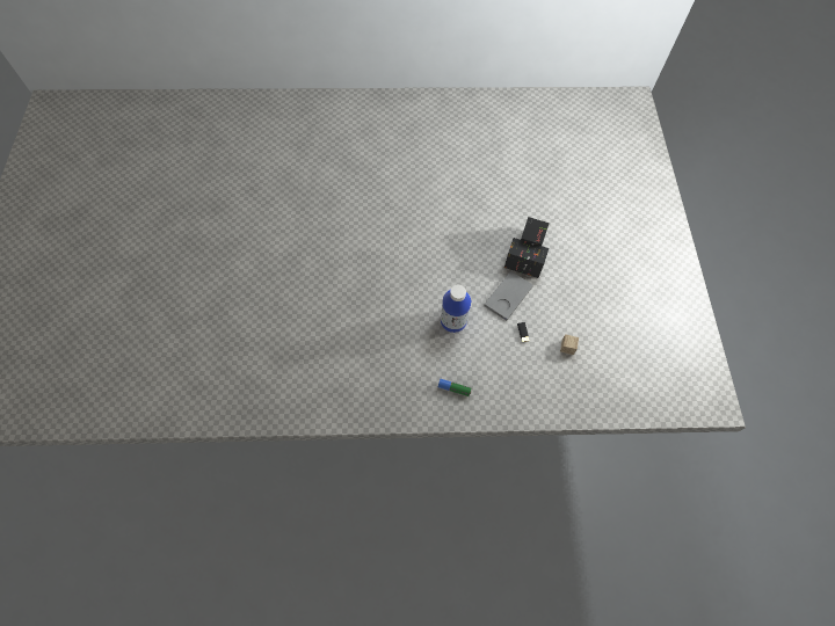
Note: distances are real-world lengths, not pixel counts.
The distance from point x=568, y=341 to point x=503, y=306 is 0.155 metres.
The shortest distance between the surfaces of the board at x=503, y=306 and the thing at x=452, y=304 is 0.046 metres.
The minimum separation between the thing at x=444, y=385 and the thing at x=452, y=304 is 0.110 metres.
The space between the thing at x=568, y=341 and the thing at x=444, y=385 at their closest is 0.206 metres.
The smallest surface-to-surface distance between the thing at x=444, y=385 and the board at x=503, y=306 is 0.175 metres.
